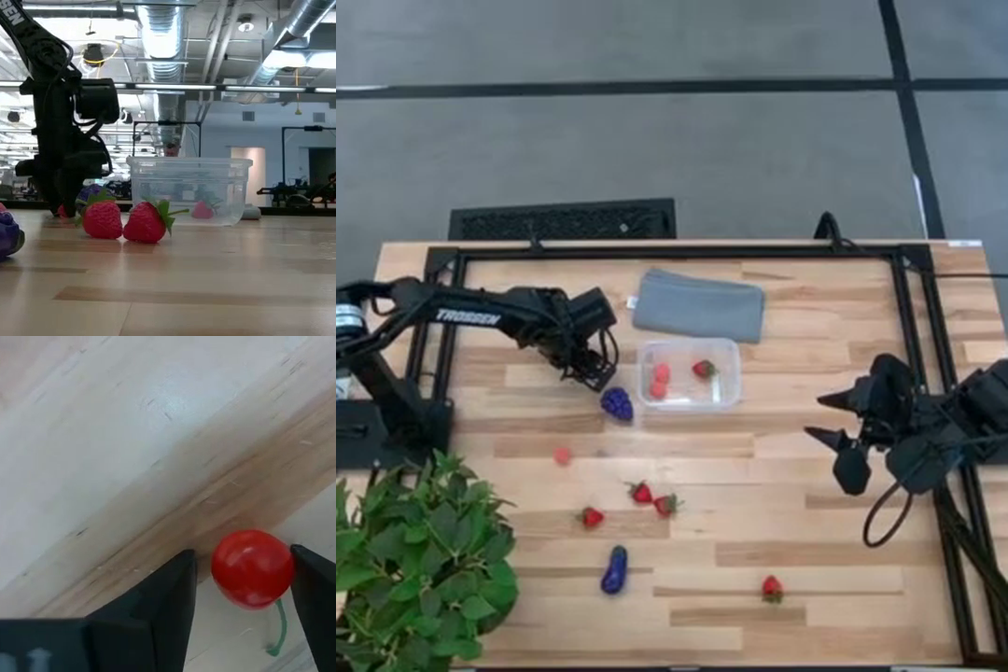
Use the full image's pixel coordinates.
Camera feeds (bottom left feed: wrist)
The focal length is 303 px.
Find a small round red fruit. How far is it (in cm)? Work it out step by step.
Position in the image: (252, 567)
Edges: (239, 605), (289, 548)
Size in the image = sqrt((289 - 239)^2 + (605 - 548)^2) = 76 px
Physical size ≈ 2.3 cm
Distance from the camera = focal length * physical size / size in the image = 303 * 2.3 / 76 = 9.2 cm
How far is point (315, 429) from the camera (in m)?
0.101
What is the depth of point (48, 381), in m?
0.095
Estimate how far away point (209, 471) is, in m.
0.102
